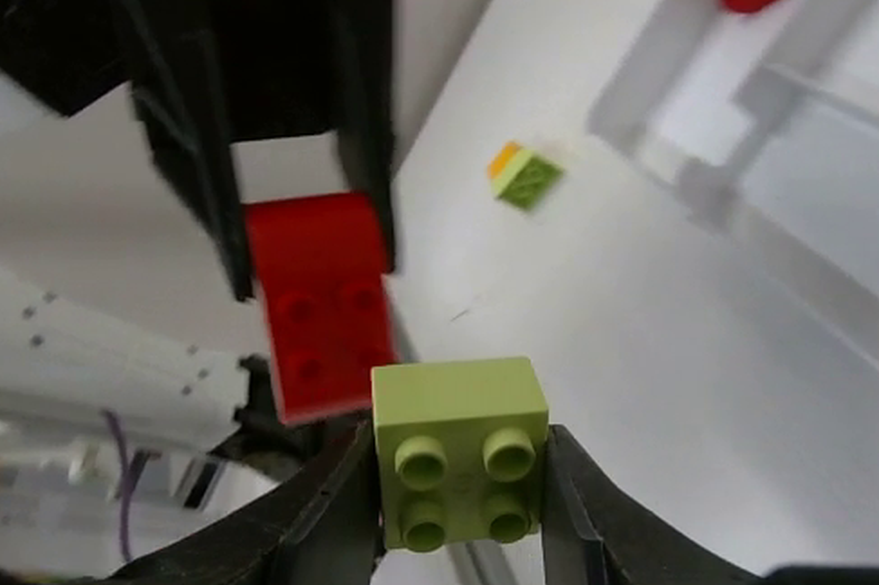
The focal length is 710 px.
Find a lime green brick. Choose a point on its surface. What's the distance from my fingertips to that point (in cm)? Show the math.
Where the fingertips would meet: at (460, 438), depth ≈ 14.9 cm
Lime green brick: at (462, 425), depth ≈ 12.7 cm
Forward = object depth - fingertip depth = 12.7 - 14.9 = -2.2 cm
Right of the fingertips ≈ 0.1 cm
Down from the fingertips ≈ -0.5 cm
Distance = sqrt(forward^2 + right^2 + down^2) = sqrt((-2.2)^2 + 0.1^2 + (-0.5)^2) = 2.3 cm
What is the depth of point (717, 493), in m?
0.354
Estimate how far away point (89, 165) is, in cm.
69.5
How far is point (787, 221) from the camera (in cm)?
35.7
